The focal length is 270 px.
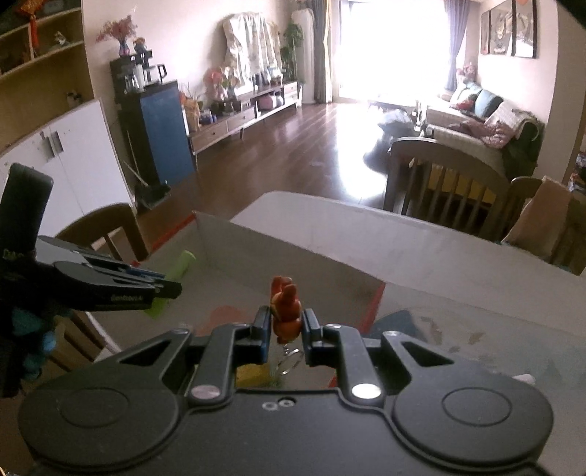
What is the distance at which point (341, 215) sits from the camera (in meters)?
0.541

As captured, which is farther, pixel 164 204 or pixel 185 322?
pixel 164 204

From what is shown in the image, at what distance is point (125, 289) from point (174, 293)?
91 mm

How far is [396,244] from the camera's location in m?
0.473

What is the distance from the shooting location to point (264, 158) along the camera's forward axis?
2575 mm

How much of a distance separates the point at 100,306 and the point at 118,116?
7.725 feet

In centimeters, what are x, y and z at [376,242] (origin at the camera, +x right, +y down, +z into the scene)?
(16.1, -1.6, 47.6)

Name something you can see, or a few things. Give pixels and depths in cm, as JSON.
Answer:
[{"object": "green tube", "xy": [181, 264], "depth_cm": 27.9}, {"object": "red rooster keychain", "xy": [285, 306], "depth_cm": 12.9}]

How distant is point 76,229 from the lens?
53.7 cm

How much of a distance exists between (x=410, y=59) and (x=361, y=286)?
467.7 centimetres

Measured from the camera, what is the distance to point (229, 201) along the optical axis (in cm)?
202.7

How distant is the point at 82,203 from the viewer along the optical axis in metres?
1.434

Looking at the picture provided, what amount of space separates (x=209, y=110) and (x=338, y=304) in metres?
2.910

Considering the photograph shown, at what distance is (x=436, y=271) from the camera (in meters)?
0.417

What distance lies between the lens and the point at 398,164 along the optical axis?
2.924ft

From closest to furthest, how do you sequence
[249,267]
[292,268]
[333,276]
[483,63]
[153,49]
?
[333,276], [292,268], [249,267], [153,49], [483,63]

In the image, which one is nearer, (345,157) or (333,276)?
(333,276)

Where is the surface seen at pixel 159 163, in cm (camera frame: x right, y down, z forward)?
(-103.9, -71.7, 197.5)
